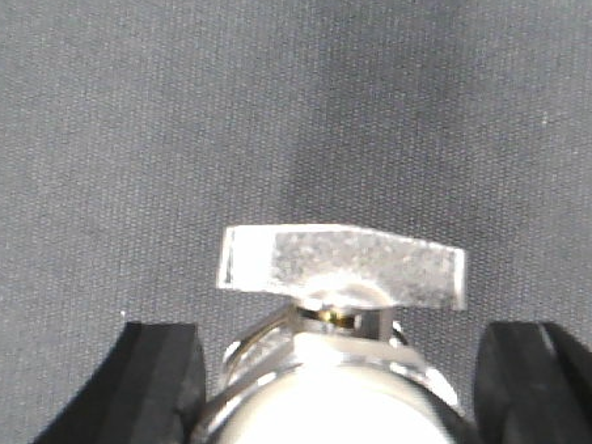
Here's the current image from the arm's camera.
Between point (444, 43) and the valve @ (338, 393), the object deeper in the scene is point (444, 43).
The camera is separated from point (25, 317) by 10.7 in.
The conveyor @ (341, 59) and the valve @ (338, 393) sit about 7.7 in from each other.
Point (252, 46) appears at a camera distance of 10.4 in.
